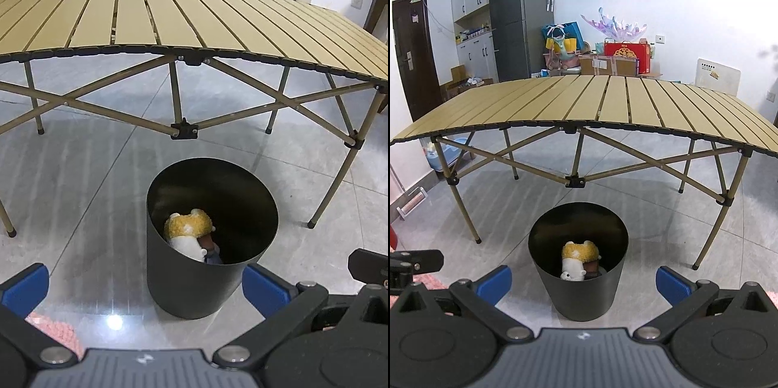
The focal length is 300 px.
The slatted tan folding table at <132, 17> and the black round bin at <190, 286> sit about 45.0 cm from each other.
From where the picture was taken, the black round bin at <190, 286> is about 48.3 cm away.
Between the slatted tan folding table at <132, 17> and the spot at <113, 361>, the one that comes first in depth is the spot at <113, 361>.
